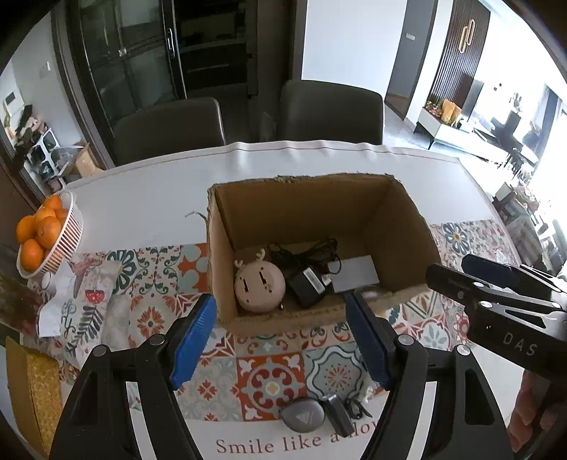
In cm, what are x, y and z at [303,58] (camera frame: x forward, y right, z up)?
(91.5, 12.8, 103.9)

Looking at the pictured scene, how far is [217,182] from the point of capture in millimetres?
452

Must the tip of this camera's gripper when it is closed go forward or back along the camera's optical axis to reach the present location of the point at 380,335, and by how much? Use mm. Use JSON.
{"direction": "back", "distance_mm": 54}

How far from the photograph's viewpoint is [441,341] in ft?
0.911

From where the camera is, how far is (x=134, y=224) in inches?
15.22

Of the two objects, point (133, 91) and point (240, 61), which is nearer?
point (133, 91)

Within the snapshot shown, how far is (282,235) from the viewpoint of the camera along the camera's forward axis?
333 millimetres

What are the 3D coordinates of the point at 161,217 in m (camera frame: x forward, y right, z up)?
(0.397, -0.245, 0.047)

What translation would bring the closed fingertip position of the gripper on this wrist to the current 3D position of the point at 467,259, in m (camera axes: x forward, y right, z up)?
(0.013, 0.170, 0.018)

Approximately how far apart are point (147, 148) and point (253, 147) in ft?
1.089

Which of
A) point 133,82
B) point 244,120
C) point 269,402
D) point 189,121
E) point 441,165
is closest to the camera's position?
point 269,402

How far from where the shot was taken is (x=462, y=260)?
0.489ft

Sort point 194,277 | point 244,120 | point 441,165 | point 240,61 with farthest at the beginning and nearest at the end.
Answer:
1. point 240,61
2. point 244,120
3. point 441,165
4. point 194,277

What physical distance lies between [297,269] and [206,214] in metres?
0.214

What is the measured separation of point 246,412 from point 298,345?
127mm

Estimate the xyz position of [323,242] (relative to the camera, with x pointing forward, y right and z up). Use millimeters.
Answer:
(362, 72, -4)

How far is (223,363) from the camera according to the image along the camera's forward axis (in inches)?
10.49

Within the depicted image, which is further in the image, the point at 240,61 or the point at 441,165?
the point at 240,61

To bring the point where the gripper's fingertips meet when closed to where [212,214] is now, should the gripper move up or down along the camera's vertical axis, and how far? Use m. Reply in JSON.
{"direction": "up", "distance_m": 0.062}

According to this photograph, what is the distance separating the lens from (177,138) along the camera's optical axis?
52.2 centimetres

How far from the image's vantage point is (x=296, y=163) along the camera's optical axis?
19.42 inches

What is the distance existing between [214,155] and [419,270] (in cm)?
50.4

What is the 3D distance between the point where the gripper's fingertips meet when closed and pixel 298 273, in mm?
170

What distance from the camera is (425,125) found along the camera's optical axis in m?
1.893

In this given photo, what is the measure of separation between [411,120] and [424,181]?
2.563 meters

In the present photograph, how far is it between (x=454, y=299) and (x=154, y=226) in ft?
1.532

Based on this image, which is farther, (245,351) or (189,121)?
(189,121)
